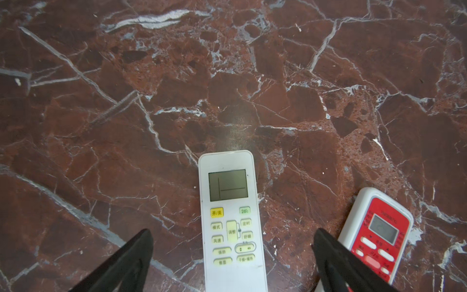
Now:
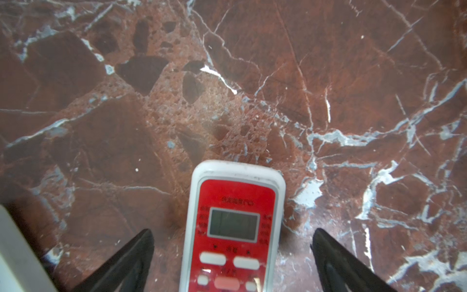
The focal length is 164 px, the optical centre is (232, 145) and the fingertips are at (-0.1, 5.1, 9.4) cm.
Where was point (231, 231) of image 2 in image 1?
[382, 232]
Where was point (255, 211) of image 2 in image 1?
[397, 228]
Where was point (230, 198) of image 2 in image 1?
[385, 213]
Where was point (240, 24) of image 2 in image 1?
[398, 128]
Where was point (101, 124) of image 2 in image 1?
[313, 139]
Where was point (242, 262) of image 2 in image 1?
[384, 253]
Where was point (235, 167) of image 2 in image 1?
[389, 198]
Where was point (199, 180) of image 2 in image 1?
[372, 196]
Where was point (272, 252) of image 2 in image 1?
[400, 256]
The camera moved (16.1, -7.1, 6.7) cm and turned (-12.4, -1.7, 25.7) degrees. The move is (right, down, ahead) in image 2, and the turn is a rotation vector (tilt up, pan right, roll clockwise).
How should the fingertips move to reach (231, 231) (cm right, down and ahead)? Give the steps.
In image 1: (382, 232)
Lens distortion: small
Corrected for the turn = (382, 232) rotated by (12.4, 1.7, -25.7) degrees = (399, 123)
Disparity in x = 399 - 231 = 168 px
Pixels from centre = 399 - 232 = 167 px
Depth = (focal length * move right - pixels from centre * move ahead) / disparity = (164 * 16.1 - 167 * 6.7) / 168 = (2640.4 - 1118.9) / 168 = 1521.5 / 168 = 9.1 cm
Right of the camera: about 0.0 cm
Down from the camera: about 4.4 cm
From the fingertips = (right, down, depth) - fingertips = (0.0, 4.4, 9.1) - (-0.1, 5.1, 9.4) = (0.1, -0.7, -0.3) cm
Between the fingers? yes
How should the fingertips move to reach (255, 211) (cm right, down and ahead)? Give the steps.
In image 1: (397, 228)
Lens distortion: small
Corrected for the turn = (397, 228) rotated by (12.4, 1.7, -25.7) degrees = (413, 112)
Disparity in x = 413 - 255 = 158 px
Pixels from centre = 413 - 232 = 181 px
Depth = (focal length * move right - pixels from centre * move ahead) / disparity = (164 * 16.1 - 181 * 6.7) / 158 = (2640.4 - 1212.7) / 158 = 1427.7 / 158 = 9.0 cm
Right of the camera: about 1.3 cm
Down from the camera: about 3.4 cm
From the fingertips = (right, down, depth) - fingertips = (1.3, 3.4, 9.0) - (-0.1, 5.1, 9.4) = (1.4, -1.7, -0.4) cm
Between the fingers? maybe
